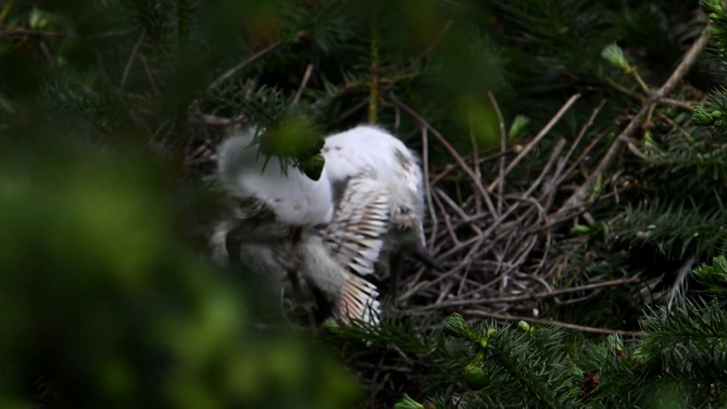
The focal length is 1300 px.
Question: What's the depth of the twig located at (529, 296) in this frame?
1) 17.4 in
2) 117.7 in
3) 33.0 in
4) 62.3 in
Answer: 4) 62.3 in

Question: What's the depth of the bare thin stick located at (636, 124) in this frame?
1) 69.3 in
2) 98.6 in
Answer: 1) 69.3 in

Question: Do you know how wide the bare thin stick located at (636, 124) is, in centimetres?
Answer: 1.3 cm

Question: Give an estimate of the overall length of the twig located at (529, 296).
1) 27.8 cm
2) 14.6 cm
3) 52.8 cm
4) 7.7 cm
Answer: 1) 27.8 cm

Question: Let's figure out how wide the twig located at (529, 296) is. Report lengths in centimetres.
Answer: 0.8 cm

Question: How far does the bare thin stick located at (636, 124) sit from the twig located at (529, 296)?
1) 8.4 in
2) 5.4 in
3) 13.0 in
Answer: 3) 13.0 in

